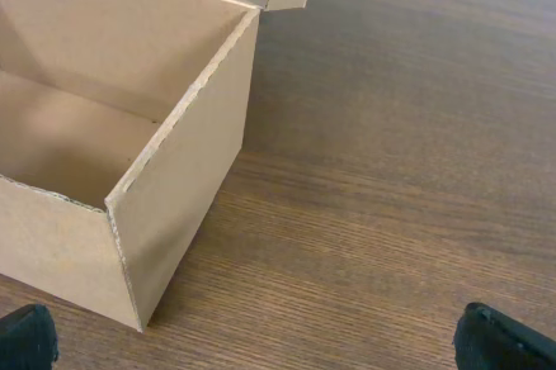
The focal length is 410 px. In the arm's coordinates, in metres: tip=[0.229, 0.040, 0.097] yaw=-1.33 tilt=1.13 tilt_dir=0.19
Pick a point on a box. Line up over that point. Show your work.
Box: pixel (51, 62)
Going straight down, the gripper lands: below the picture
Offset right in the picture ~ -0.130 m
Offset up in the picture ~ 0.195 m
Picture right, in the arm's axes = (cos(yaw), sin(yaw)) = (cos(-1.33), sin(-1.33)) = (0.238, -0.971)
Picture up, in the arm's axes = (-sin(yaw), cos(yaw)) = (0.971, 0.238)
Move = offset right * picture right + offset up * picture up = -0.130 * (0.238, -0.971) + 0.195 * (0.971, 0.238) = (0.158, 0.173) m
Goal = tip + move = (0.229, 0.040) + (0.158, 0.173) = (0.387, 0.213) m
Length of the move = sqrt(0.158**2 + 0.173**2) = 0.234 m
Lined up before moving (within 0.02 m)? 0.234 >= 0.02, so no
